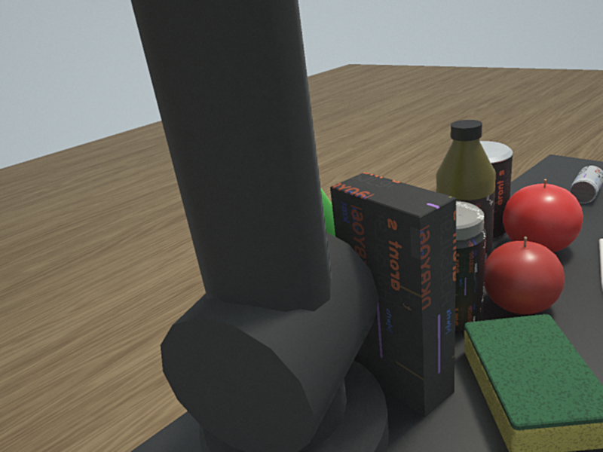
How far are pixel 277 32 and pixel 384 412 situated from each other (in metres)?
0.27

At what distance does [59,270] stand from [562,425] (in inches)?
94.19

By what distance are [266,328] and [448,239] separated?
0.15 metres

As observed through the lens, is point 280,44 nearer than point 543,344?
Yes

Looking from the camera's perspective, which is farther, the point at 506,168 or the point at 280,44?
the point at 506,168

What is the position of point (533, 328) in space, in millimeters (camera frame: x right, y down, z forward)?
(197, 87, 422)

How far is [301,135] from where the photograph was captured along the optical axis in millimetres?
262

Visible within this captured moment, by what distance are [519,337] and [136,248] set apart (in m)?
2.25

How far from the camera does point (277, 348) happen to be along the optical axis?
0.882 feet

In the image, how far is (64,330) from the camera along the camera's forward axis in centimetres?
188.6

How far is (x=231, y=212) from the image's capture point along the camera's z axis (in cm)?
25.9

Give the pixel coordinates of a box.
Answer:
(405, 283)

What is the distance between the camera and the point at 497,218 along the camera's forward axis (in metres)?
0.61

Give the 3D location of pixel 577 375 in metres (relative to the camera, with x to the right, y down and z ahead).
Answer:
(0.206, 0.112, 0.371)

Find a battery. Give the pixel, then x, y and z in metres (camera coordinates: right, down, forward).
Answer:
[587,184], at (0.383, -0.056, 0.666)

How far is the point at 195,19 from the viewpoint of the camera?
21.8 centimetres

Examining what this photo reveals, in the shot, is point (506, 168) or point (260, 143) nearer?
point (260, 143)

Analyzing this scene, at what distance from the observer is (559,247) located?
21.86 inches

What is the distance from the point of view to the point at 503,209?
60.8 cm
